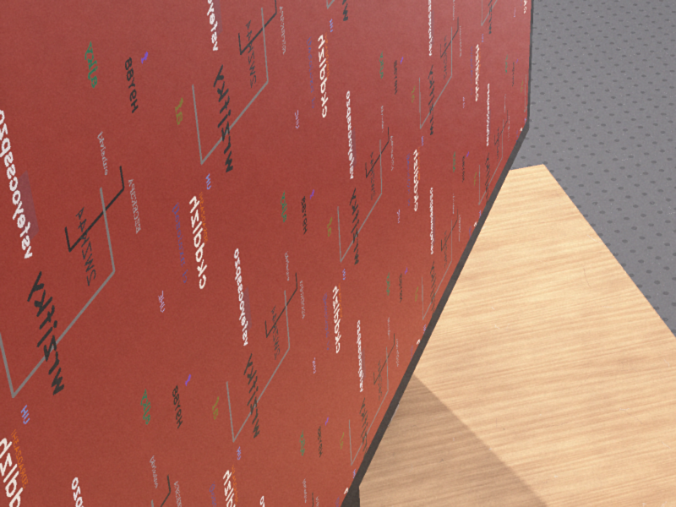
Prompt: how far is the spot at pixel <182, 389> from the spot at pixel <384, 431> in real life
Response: Approx. 229 mm.

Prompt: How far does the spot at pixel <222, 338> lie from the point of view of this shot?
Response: Approx. 408 mm.

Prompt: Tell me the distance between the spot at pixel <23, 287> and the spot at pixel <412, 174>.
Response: Approx. 301 mm.

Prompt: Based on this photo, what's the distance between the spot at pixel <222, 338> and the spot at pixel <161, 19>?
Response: Approx. 106 mm.

